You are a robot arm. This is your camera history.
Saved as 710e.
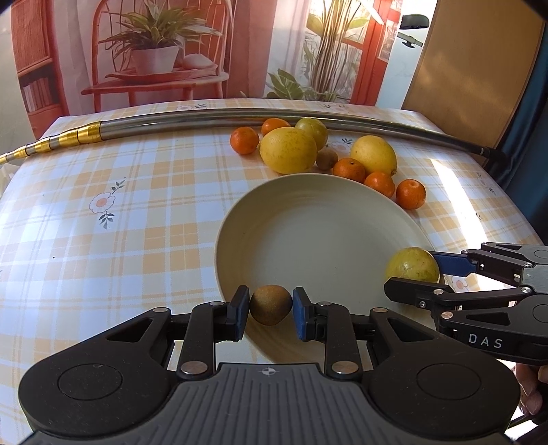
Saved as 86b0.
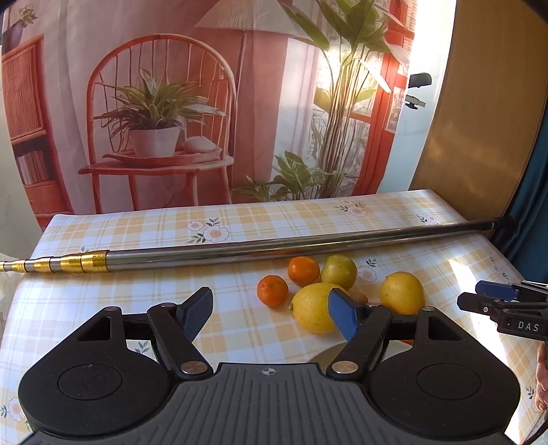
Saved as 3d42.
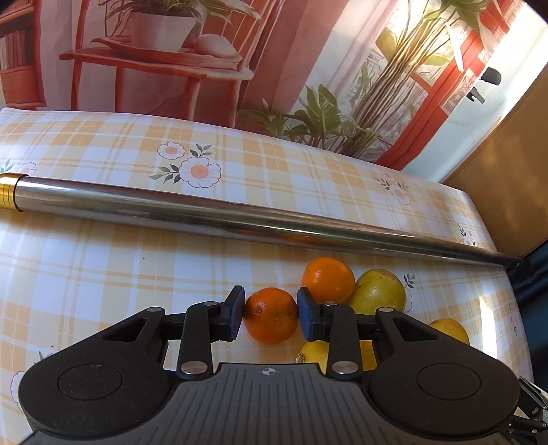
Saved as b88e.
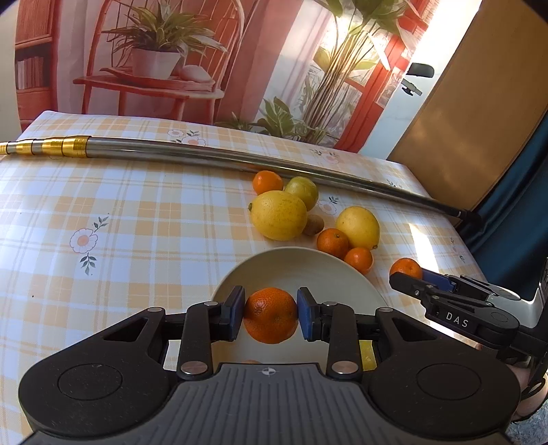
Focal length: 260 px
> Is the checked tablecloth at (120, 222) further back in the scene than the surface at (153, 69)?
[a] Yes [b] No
[b]
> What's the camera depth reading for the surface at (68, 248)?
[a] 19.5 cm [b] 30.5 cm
[a]
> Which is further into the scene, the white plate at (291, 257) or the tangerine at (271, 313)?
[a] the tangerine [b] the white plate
[b]
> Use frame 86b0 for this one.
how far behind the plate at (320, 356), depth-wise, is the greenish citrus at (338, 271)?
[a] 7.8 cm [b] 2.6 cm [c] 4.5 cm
[a]
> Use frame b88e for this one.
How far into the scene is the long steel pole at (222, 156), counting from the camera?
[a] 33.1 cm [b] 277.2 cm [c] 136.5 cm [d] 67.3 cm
[a]
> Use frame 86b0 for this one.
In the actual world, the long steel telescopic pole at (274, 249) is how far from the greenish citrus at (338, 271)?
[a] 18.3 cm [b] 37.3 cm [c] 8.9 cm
[c]
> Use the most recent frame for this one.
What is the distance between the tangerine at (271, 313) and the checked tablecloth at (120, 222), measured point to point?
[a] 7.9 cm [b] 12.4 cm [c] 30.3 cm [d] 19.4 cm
[d]
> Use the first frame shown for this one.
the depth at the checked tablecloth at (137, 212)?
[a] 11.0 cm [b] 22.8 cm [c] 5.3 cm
[b]
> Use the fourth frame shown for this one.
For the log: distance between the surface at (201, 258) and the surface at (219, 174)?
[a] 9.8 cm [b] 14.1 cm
[b]
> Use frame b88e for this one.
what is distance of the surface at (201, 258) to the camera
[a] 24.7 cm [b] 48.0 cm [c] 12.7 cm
[a]
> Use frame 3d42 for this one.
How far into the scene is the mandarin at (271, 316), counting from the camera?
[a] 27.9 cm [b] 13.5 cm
[b]
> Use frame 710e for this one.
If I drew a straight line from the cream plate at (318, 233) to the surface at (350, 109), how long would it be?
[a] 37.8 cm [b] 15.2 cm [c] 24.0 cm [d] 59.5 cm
[a]
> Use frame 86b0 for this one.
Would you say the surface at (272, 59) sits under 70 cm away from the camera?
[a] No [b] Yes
[b]
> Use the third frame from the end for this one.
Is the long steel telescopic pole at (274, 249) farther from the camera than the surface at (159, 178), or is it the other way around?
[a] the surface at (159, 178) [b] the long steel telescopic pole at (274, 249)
[a]
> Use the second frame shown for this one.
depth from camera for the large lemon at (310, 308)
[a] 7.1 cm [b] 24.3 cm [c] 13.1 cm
[b]
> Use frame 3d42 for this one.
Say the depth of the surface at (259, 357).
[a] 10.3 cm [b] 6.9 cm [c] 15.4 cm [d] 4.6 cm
[c]
